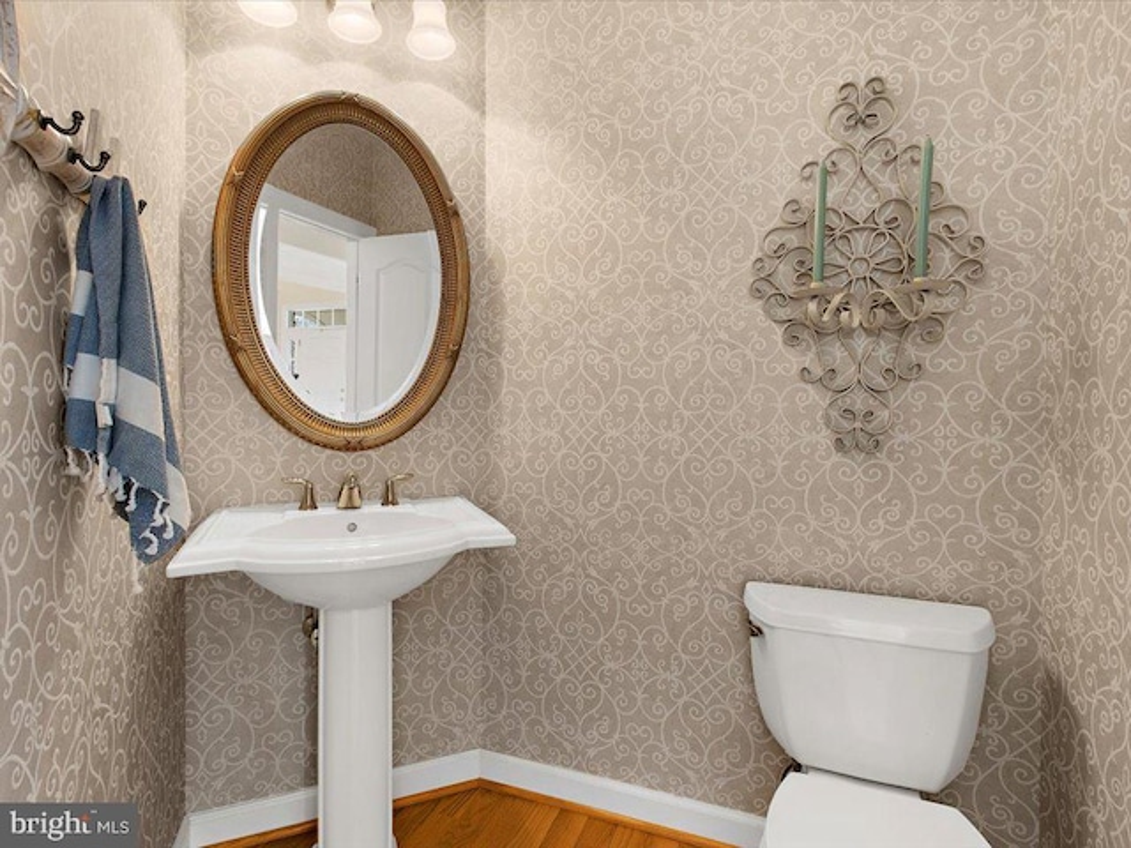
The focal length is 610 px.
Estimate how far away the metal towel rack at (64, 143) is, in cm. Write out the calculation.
Edge pixels: (0, 69), (112, 161)
Physical size ≈ 19.1 cm
Apparent size = √((112 − 0)² + (161 − 69)²) = 145 px
Depth = focal length × physical size / apparent size = 610 × 19.1 / 145 = 80.4 cm
